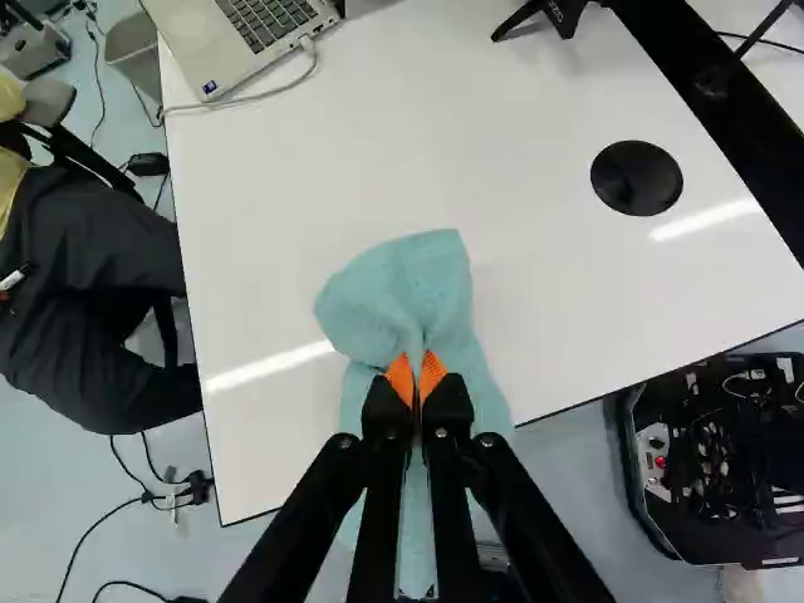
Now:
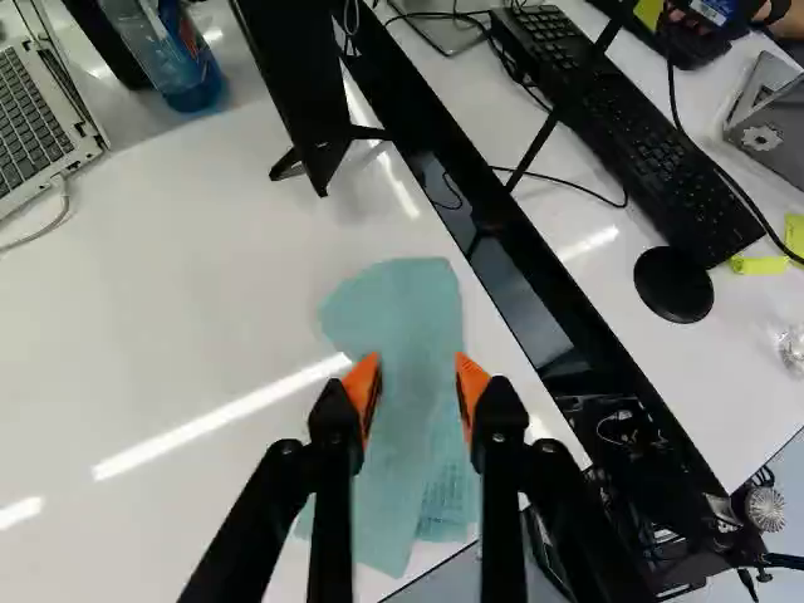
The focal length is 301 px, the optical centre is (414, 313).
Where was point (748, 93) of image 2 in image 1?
out of view
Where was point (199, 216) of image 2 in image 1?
[430, 72]
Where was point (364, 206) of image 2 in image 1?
[585, 67]
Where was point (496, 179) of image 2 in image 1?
[724, 45]
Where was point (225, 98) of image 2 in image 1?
out of view
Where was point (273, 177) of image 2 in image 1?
[494, 39]
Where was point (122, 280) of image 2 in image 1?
[369, 123]
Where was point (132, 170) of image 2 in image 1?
[367, 35]
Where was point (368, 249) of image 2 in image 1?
[593, 102]
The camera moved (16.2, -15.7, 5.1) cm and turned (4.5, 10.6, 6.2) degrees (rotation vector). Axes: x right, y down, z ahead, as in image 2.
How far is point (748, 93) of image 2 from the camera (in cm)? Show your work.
Match in image 1: out of view, so can't triangulate
Estimated depth ≈ 39.1 cm
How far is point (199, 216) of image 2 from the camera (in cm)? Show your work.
Match in image 1: (430, 72)
Lens distortion: small
Corrected for the turn = (430, 72) rotated by (-4.5, -10.6, -6.2) degrees = (351, 108)
Shift in x = 351 - 199 = 152 px
Pixels from centre = 351 - 414 = -63 px
Depth = (focal length * move right - pixels from centre * move ahead) / shift = (301 * 16.2 - (-63) * 5.1) / 152 = (4876.2 - (-321.3)) / 152 = 5197.5 / 152 = 34.2 cm
